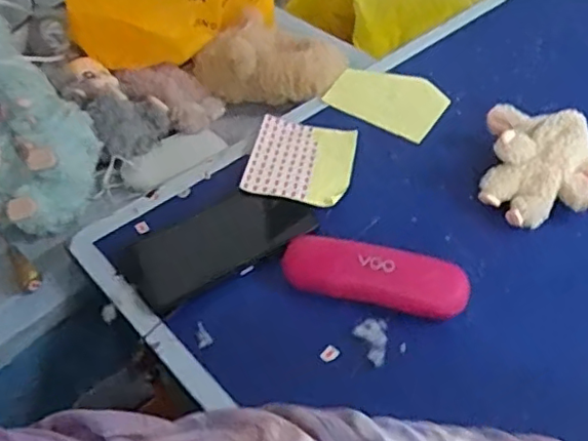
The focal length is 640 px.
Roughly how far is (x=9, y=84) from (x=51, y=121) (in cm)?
5.1

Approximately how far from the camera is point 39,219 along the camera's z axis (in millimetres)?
576

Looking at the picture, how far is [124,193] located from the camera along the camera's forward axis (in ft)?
2.093

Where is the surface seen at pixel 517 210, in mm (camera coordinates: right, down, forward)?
(204, -9, 579)

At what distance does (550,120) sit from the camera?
1.976 feet

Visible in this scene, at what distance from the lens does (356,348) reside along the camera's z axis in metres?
0.500

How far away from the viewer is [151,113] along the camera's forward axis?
0.657 m

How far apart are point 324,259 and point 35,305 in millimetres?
253

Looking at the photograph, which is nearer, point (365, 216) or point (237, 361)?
point (237, 361)

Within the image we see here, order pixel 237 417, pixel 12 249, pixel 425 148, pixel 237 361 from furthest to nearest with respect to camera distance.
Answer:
pixel 425 148
pixel 12 249
pixel 237 361
pixel 237 417

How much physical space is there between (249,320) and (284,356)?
4.2 centimetres

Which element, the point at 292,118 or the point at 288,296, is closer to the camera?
the point at 288,296

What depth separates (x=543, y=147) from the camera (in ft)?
1.927

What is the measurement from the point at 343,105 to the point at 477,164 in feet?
0.507

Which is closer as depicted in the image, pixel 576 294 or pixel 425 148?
pixel 576 294

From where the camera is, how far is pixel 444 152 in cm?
65.8

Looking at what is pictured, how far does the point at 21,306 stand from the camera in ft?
1.802

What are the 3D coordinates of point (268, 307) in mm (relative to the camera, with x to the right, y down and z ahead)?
(-21, 71, 520)

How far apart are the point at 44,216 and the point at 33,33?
24.7cm

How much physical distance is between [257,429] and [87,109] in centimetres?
41.5

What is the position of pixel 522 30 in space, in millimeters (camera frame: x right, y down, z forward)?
(280, -233, 778)

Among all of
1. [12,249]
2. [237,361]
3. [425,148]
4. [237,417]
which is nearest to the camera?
[237,417]

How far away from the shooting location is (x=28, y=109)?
0.587 m
